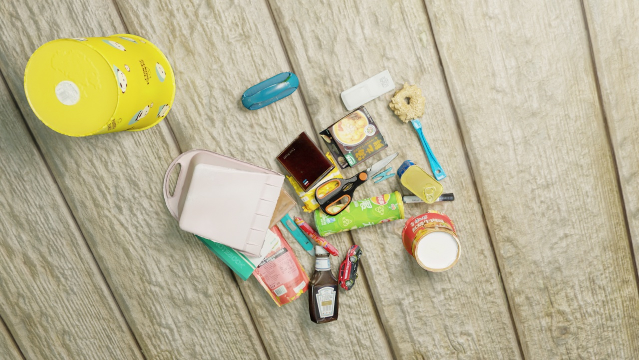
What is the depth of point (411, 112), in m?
1.075
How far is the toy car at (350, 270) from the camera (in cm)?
117.6
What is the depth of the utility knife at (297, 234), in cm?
117.7
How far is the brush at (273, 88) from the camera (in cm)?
106.2
